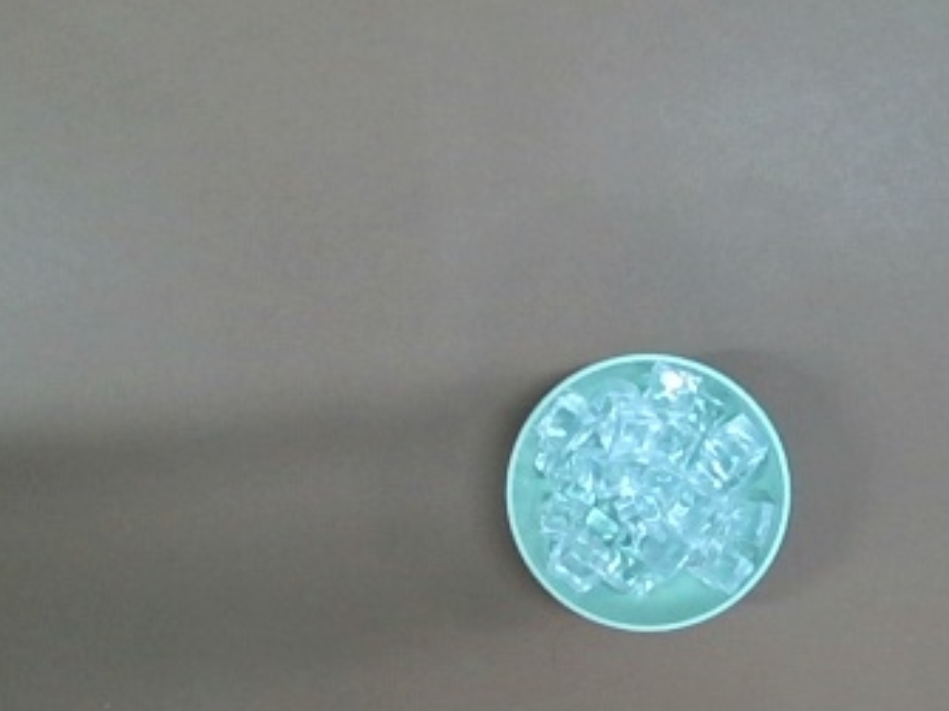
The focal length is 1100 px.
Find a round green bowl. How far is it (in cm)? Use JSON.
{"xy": [678, 601], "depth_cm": 54.0}
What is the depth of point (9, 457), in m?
0.578
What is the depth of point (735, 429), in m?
0.526
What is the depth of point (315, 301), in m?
0.556
